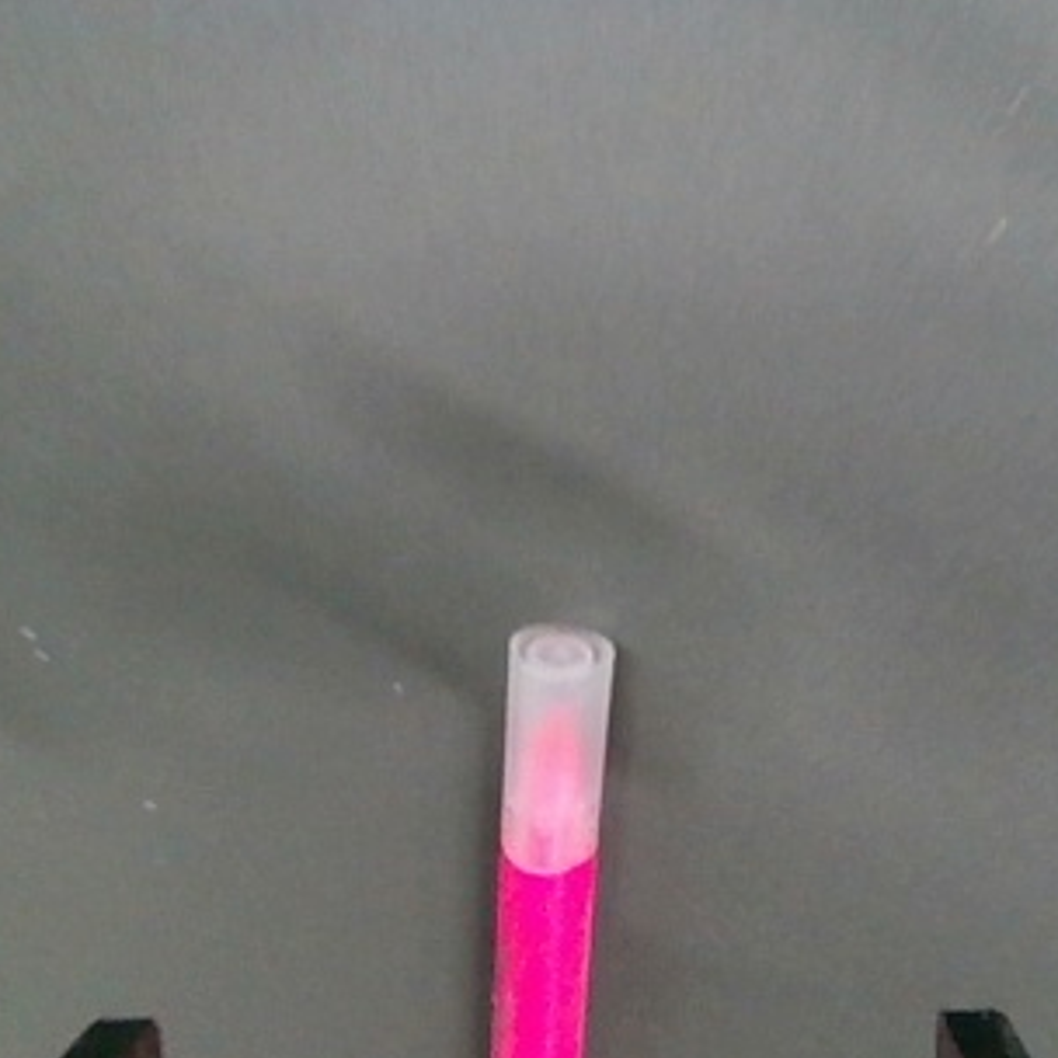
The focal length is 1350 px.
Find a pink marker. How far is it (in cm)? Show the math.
Position in the image: (548, 1000)
Endpoints: (496, 954), (590, 960)
Size in pixels = sqrt((590 - 496)^2 + (960 - 954)^2) = 94 px
Real size: about 1.5 cm
Distance = focal length * real size / size in pixels = 1350 * 1.5 / 94 = 21.5 cm
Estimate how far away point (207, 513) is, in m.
0.20
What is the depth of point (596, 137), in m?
0.17
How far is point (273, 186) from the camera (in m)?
0.18
